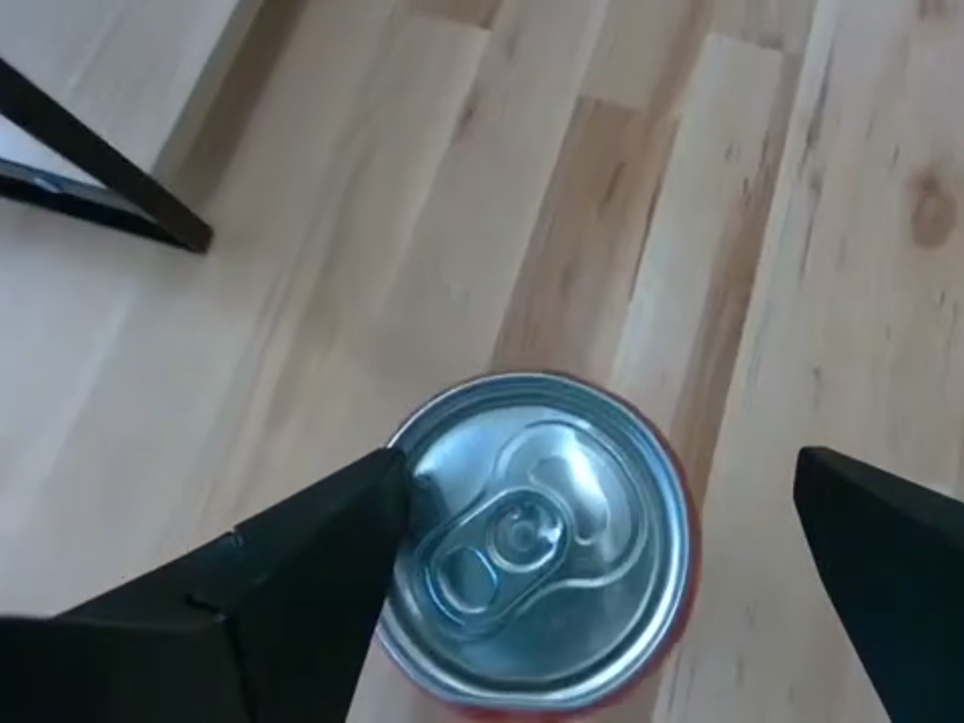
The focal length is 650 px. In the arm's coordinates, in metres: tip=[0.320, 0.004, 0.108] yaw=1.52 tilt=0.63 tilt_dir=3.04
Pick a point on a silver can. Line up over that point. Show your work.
Silver can: at (535, 611)
Going straight down, the gripper lands at: (606, 480)
Offset right in the image ≈ -0.012 m
Offset up in the image ≈ -0.022 m
Image right, in the arm's axes = (cos(yaw), sin(yaw)) = (cos(1.52), sin(1.52)) = (0.051, 0.999)
Image up, in the arm's axes = (-sin(yaw), cos(yaw)) = (-0.999, 0.051)
Move = offset right × image right + offset up × image up = -0.012 × (0.051, 0.999) + (-0.022) × (-0.999, 0.051) = (0.021, -0.013) m
Goal = tip + move = (0.320, 0.004) + (0.021, -0.013) = (0.341, -0.009) m
Length of the move = √(0.021² + (-0.013)²) = 0.025 m
Lined up before moving (within 0.02 m)? 0.025 ≥ 0.02, so no
